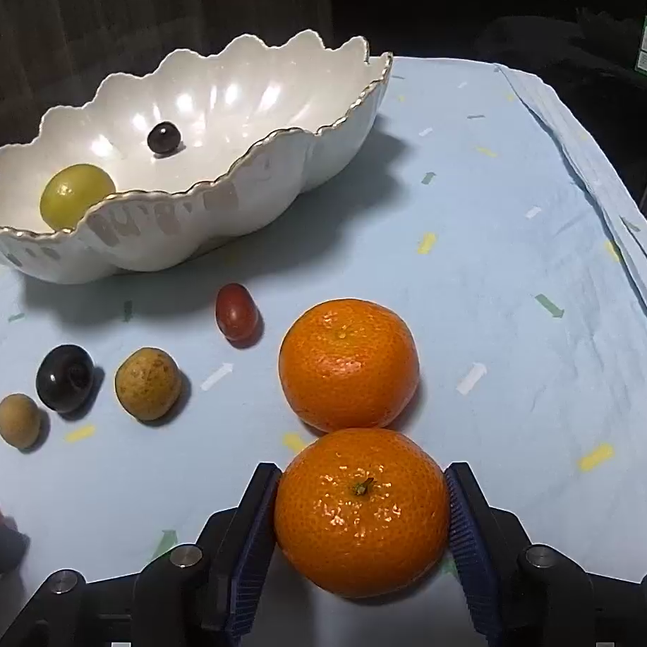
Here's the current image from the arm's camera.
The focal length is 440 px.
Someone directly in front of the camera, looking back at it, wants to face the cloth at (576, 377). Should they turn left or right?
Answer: Left
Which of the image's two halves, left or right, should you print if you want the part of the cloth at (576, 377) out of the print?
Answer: Left
